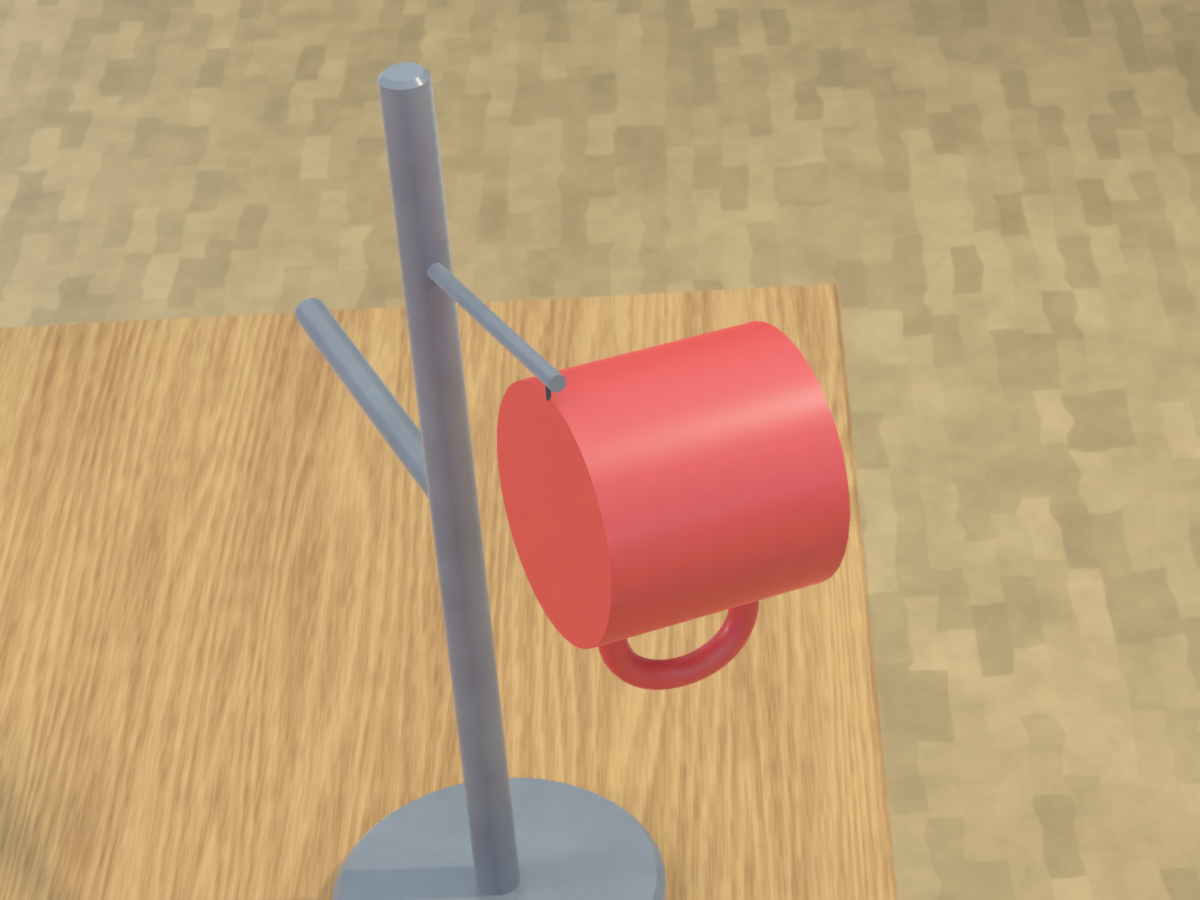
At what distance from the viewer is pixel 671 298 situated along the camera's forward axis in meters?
1.54

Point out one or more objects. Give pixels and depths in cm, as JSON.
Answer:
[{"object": "mug", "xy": [673, 493], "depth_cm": 93.5}]

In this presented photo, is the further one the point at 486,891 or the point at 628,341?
the point at 628,341

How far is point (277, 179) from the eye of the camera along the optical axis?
3.21 m

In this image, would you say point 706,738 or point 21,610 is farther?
point 21,610

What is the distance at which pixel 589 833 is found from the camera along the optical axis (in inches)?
46.72

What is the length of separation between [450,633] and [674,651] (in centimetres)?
22.2

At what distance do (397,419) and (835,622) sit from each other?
280 millimetres

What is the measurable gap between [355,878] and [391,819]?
35mm

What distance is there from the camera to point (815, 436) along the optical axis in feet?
3.12

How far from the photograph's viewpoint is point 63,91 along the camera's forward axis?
3.41m

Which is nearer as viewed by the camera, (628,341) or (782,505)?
(782,505)

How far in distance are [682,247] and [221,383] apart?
1571 mm

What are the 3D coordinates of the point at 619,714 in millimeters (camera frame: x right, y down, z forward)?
(8, 108, 1268)

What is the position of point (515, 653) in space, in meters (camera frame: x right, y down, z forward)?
(-0.035, 0.085, 1.306)

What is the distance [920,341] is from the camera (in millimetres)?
2867

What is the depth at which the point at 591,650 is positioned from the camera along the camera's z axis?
51.35 inches

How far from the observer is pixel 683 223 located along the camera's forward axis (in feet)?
10.10
